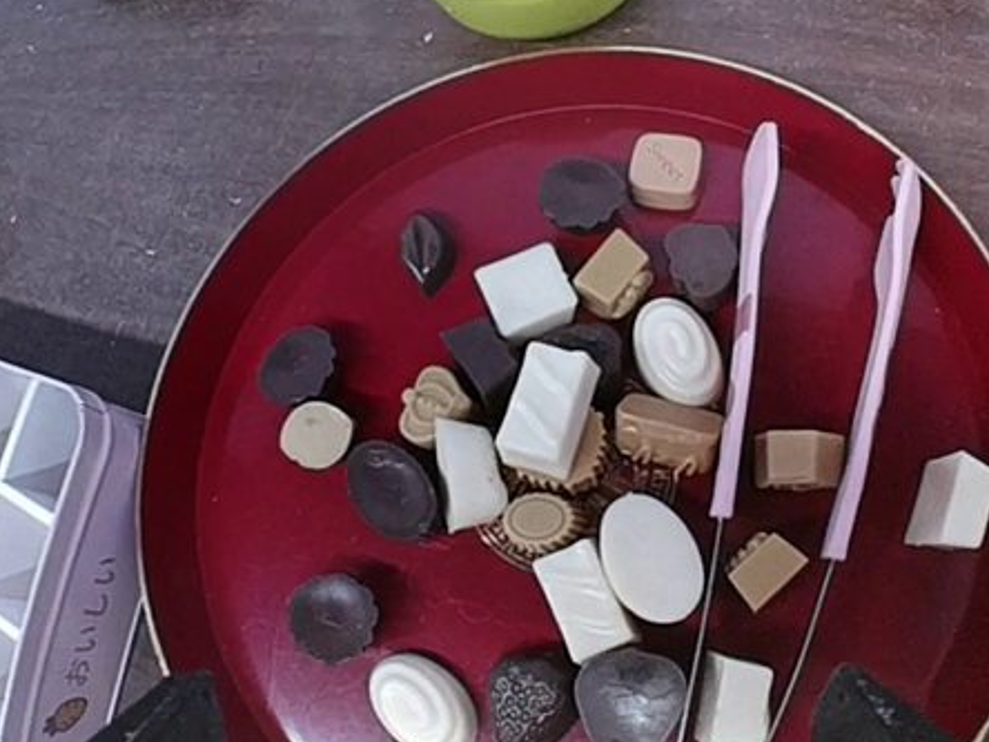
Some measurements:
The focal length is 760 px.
If x were measured rightward from the left edge, which of the red plate located at 246,524 and the image centre would have the higher x, the centre or the object? -> the centre
Seen from the wrist camera, if a straight sideways move brings the gripper against the cream cube located at 952,502, which side of the cream cube located at 952,502, right or left, stays untouched? -> right
Which side of the cream cube located at 952,502 do I put my fingers on to slide it farther from the gripper, left or right, in the camera view? -> left
